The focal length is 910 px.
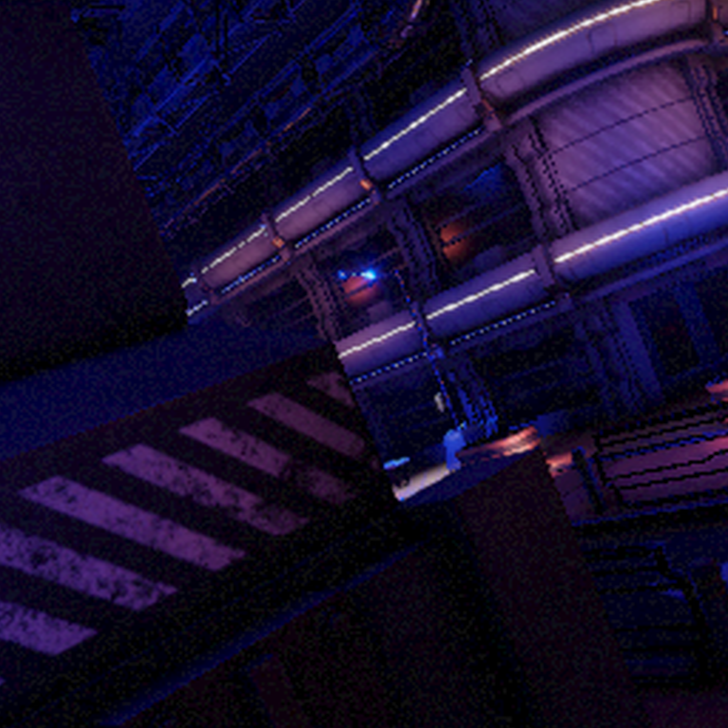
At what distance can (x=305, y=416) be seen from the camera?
4.75 meters

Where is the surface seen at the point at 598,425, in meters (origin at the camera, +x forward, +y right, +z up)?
(22.58, 6.07, -1.54)

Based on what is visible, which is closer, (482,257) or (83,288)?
(83,288)

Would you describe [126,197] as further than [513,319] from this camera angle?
No

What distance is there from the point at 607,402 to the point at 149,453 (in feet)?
63.6

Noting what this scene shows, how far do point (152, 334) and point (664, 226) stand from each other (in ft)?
57.1

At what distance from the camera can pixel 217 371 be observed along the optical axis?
4.59 m

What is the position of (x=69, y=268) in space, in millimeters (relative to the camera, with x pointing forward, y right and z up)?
(4661, -1411, 472)

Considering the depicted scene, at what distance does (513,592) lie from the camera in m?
4.56

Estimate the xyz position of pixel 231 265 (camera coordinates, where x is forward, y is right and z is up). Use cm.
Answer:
(3172, -429, 337)

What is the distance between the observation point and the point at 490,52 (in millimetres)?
21854

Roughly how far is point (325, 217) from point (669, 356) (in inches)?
445

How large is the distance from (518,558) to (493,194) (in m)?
20.1

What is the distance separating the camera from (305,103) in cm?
2314

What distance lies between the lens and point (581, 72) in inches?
813

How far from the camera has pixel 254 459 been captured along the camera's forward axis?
14.8 feet

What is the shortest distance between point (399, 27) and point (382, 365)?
1103 centimetres

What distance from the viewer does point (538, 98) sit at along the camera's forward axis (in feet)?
69.0

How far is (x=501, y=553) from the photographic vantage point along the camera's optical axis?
4.58 meters

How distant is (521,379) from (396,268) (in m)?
4.66
